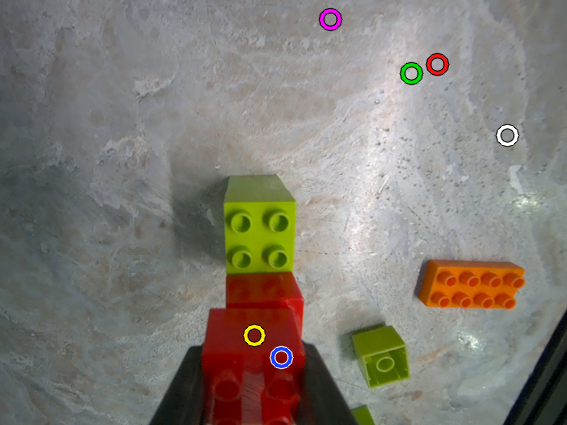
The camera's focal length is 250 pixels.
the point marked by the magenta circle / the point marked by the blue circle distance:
15.7 centimetres
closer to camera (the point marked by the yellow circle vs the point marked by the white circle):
the point marked by the yellow circle
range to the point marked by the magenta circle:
14.3 centimetres
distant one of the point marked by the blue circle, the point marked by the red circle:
the point marked by the red circle
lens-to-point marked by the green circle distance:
16.0 centimetres
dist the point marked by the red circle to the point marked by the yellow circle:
17.2 centimetres
